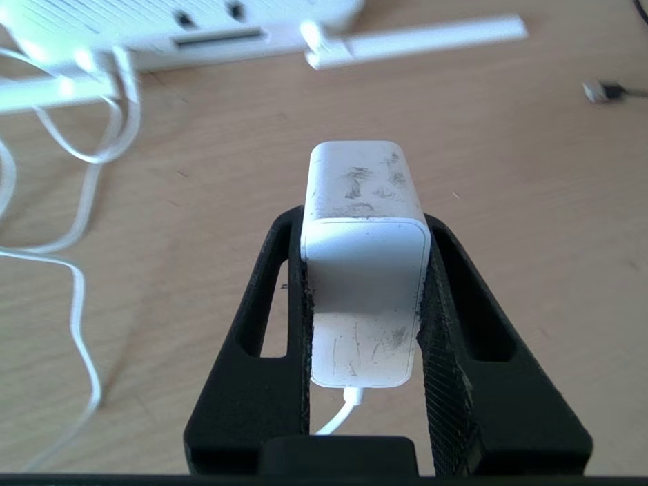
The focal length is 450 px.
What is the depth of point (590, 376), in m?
0.30
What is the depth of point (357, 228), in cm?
10.1
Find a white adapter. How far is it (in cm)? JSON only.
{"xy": [364, 226], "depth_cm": 10.1}
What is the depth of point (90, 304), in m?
0.25
